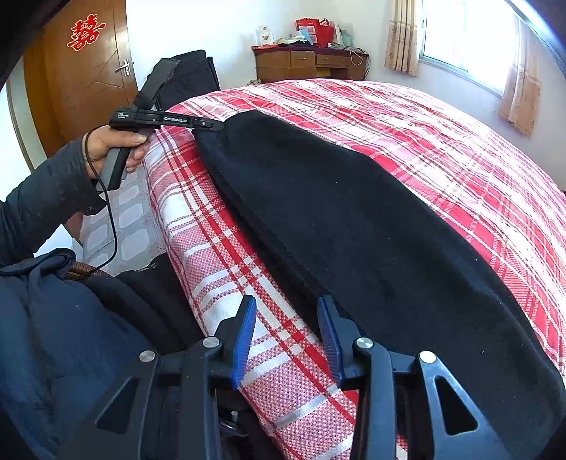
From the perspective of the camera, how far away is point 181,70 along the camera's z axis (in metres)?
1.296

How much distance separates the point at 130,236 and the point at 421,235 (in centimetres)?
130.5

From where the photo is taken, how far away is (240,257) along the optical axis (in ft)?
0.634

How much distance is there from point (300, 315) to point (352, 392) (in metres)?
0.069

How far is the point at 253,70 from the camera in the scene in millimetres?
1743

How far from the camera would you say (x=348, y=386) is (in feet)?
0.202

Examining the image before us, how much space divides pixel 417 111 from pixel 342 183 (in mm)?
599

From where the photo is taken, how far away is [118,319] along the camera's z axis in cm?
16.6

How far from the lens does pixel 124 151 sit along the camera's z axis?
0.228 metres

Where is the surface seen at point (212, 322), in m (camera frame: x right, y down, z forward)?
(-0.057, 0.061, 0.155)

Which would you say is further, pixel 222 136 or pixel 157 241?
pixel 157 241

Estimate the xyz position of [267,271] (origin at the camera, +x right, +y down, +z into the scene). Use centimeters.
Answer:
(-1.5, 2.3, 18.3)

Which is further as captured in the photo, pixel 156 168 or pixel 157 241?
pixel 157 241

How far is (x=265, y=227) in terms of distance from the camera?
7.56 inches

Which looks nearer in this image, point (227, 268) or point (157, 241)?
point (227, 268)

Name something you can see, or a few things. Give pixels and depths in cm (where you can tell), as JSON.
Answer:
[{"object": "pants", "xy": [354, 212], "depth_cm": 19.2}, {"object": "wooden door", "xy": [85, 78]}]

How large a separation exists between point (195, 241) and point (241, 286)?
0.236 ft

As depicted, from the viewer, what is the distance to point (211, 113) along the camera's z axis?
0.385 m
